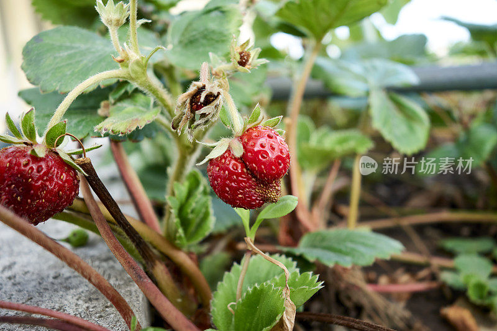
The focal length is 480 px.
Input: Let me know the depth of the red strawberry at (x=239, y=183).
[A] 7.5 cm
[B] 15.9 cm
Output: B
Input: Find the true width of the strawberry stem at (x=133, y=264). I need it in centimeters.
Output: 0.4 cm
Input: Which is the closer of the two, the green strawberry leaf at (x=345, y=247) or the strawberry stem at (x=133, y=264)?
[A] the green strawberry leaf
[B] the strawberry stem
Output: B
